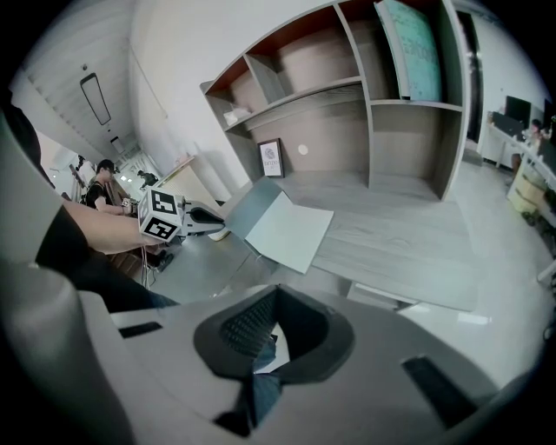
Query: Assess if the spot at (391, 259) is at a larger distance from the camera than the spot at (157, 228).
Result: Yes
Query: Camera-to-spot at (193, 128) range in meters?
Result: The spot at (193, 128) appears at a camera distance of 0.869 meters.
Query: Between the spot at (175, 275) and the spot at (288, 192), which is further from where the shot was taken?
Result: Checking the spot at (288, 192) against the spot at (175, 275), the farther from the camera turns out to be the spot at (175, 275).
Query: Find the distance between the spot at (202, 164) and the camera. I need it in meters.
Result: In camera coordinates, the spot at (202, 164) has a depth of 1.251 meters.
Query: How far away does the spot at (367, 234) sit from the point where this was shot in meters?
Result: Measured from the camera, the spot at (367, 234) is 0.298 meters away.
